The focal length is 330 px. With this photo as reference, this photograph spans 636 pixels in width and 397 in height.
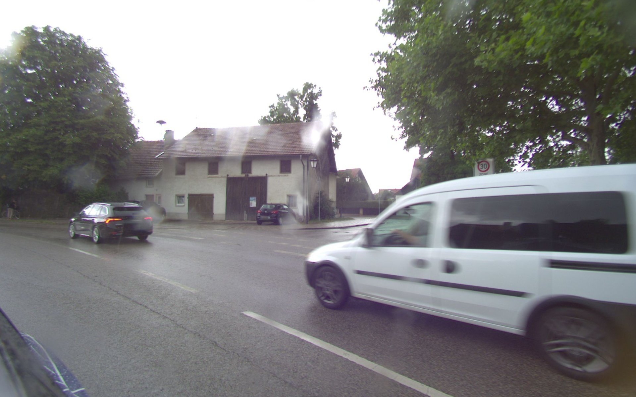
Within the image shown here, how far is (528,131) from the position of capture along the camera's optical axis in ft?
33.8

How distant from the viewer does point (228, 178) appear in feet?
91.0

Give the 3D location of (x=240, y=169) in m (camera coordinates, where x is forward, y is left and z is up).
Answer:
(27.55, 6.03, 2.27)

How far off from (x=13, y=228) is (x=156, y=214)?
15273 mm

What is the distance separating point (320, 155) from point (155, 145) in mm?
17716

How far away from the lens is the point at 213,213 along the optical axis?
27.9m

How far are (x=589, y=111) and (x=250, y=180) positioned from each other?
21.6 m

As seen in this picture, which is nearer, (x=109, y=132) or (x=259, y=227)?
(x=259, y=227)

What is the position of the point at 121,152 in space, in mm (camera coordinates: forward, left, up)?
(28473, 16482, 3768)

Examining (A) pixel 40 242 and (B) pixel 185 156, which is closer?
(A) pixel 40 242

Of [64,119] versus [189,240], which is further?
[64,119]

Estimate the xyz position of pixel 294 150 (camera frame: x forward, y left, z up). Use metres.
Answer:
(26.38, 1.44, 3.66)

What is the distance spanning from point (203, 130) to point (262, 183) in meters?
11.6

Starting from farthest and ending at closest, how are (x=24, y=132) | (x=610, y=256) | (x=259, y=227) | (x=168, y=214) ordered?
(x=168, y=214) → (x=24, y=132) → (x=259, y=227) → (x=610, y=256)

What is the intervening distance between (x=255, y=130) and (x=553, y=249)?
30844mm

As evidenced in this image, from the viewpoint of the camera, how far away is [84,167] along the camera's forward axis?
24829 millimetres

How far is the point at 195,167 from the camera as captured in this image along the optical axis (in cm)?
2846

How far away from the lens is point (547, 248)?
9.38 ft

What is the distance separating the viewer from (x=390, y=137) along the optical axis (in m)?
14.8

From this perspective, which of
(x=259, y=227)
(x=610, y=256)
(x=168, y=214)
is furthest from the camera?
(x=168, y=214)

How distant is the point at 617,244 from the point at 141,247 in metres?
11.9

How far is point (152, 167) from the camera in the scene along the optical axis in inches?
1197

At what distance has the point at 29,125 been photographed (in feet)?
82.0
